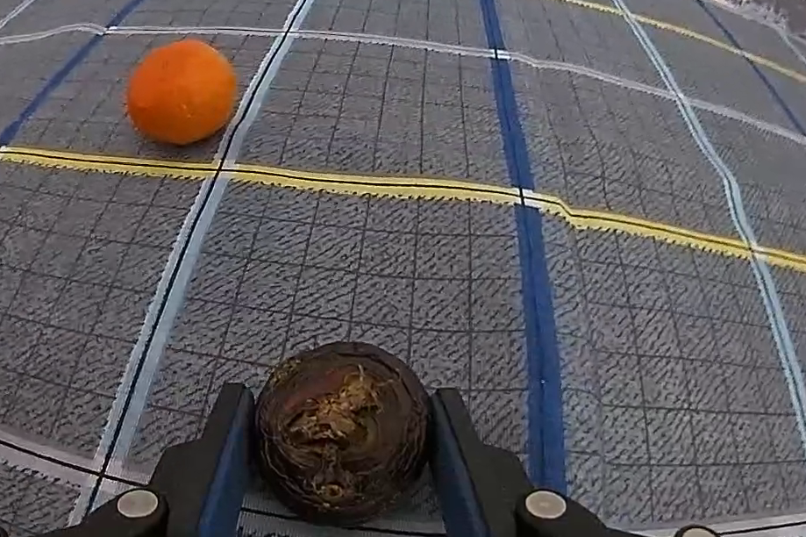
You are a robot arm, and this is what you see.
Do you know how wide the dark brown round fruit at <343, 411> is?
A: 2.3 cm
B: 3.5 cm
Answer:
B
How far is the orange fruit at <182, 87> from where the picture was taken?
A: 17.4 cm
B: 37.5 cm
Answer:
A
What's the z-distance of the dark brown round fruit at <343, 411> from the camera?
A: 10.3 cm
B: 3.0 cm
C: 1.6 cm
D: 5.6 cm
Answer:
A
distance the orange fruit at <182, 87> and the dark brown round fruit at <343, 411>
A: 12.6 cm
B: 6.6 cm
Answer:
A
